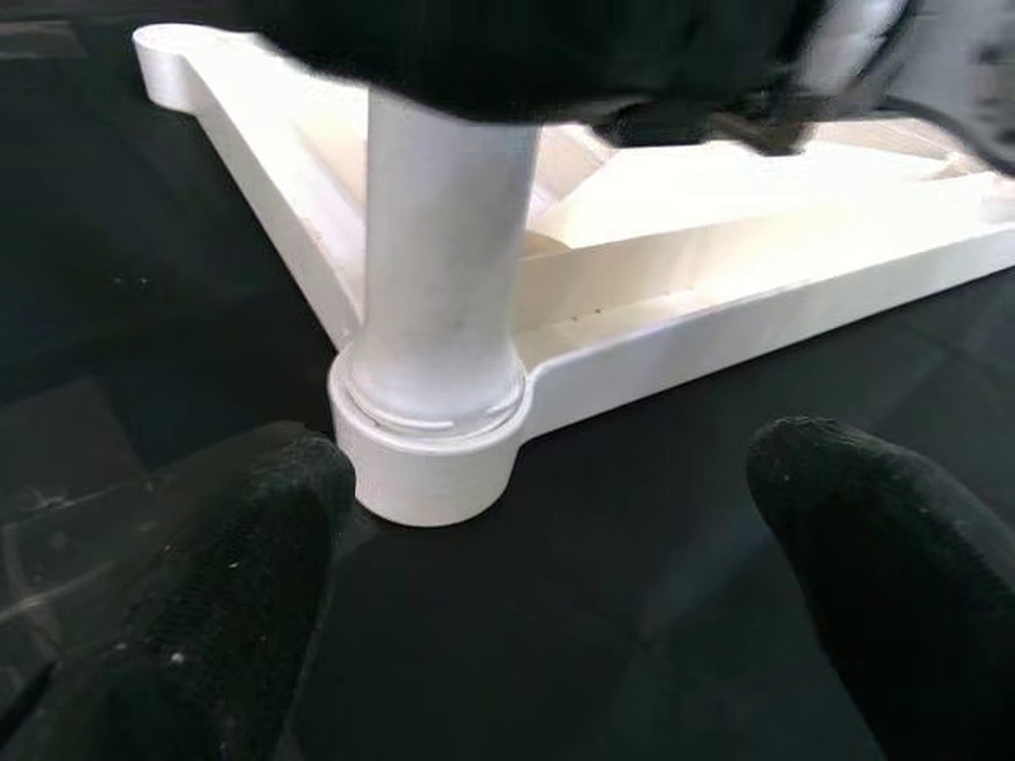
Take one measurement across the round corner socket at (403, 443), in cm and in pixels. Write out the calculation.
Physical size ≈ 5.3 cm
Endpoints: (336, 430), (513, 466)
Apparent size = √((513 − 336)² + (466 − 430)²) = 181 px
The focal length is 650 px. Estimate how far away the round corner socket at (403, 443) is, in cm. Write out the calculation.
Distance = focal length × physical size ÷ apparent size = 650 × 5.3 ÷ 181 = 19.0 cm
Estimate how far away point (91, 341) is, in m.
0.221
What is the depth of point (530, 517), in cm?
20.2
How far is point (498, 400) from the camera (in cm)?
17.8
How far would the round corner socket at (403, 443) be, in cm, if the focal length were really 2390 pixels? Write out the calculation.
Distance = focal length × physical size ÷ apparent size = 2390 × 5.3 ÷ 181 = 70.0 cm
